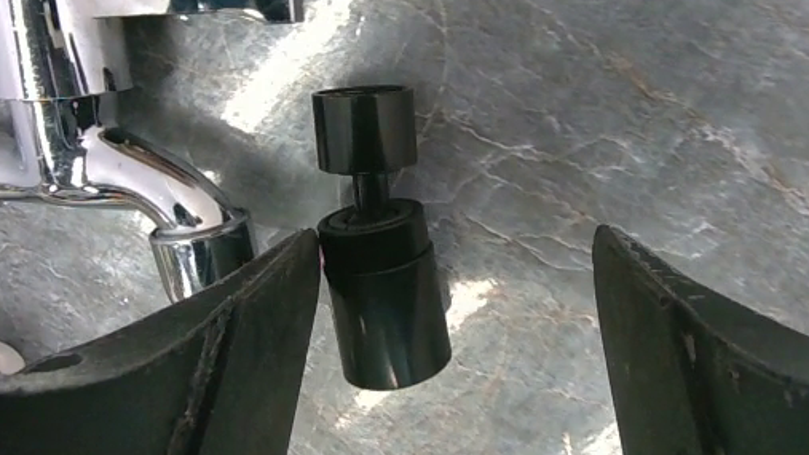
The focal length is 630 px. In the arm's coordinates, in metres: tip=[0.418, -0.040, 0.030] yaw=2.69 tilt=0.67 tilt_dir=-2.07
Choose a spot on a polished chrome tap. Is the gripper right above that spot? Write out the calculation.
Polished chrome tap: pixel (47, 16)
Spot straight below the gripper: (453, 226)
Offset right in the image ≈ -0.084 m
Offset up in the image ≈ 0.054 m
Image right, in the arm's axes = (cos(yaw), sin(yaw)) = (cos(2.69), sin(2.69)) = (-0.900, 0.436)
Image up, in the arm's axes = (-sin(yaw), cos(yaw)) = (-0.436, -0.900)
Move = offset right × image right + offset up × image up = -0.084 × (-0.900, 0.436) + 0.054 × (-0.436, -0.900) = (0.052, -0.085) m
Goal = tip + move = (0.418, -0.040) + (0.052, -0.085) = (0.470, -0.125) m
Distance to move = √(0.052² + (-0.085)²) = 0.100 m
Lined up (within 0.02 m)? 0.100 ≥ 0.02, so no
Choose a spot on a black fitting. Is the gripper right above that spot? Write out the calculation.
Black fitting: pixel (377, 246)
Spot straight below the gripper: (453, 226)
Offset right in the image ≈ -0.017 m
Offset up in the image ≈ 0.004 m
Image right, in the arm's axes = (cos(yaw), sin(yaw)) = (cos(2.69), sin(2.69)) = (-0.900, 0.436)
Image up, in the arm's axes = (-sin(yaw), cos(yaw)) = (-0.436, -0.900)
Move = offset right × image right + offset up × image up = -0.017 × (-0.900, 0.436) + 0.004 × (-0.436, -0.900) = (0.014, -0.011) m
Goal = tip + move = (0.418, -0.040) + (0.014, -0.011) = (0.432, -0.051) m
Distance to move = √(0.014² + (-0.011)²) = 0.018 m
Lined up (within 0.02 m)? 0.018 < 0.02, so yes
